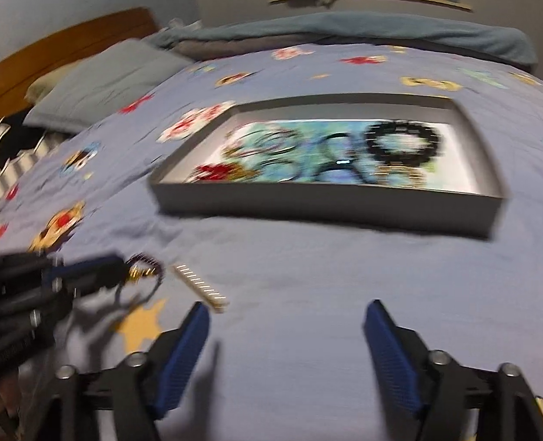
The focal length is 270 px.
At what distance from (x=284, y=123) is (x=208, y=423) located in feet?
1.084

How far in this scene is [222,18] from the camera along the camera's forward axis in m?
1.851

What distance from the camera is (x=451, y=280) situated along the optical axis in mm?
120

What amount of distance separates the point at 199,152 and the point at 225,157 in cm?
3.6

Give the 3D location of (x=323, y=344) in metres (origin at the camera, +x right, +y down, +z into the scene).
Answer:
(0.025, 0.060, 0.118)

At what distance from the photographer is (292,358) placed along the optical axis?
4.60 inches

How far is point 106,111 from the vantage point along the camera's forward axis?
0.648 m

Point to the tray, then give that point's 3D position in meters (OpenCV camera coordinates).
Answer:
(327, 211), at (0.037, -0.006, 0.174)

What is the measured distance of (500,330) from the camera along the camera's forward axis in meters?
0.089

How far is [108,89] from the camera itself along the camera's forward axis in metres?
0.718

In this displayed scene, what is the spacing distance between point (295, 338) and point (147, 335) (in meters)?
0.096

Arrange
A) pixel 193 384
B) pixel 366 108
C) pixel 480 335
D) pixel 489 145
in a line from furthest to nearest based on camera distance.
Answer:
1. pixel 366 108
2. pixel 489 145
3. pixel 193 384
4. pixel 480 335

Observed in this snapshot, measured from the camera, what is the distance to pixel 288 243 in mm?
174

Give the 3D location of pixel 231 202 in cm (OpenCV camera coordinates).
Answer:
(-3.1, -1.4, 20.2)

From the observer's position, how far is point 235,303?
152 millimetres

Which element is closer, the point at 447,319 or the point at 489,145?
the point at 447,319

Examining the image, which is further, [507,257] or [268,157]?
[268,157]

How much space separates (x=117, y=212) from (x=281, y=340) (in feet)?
0.797
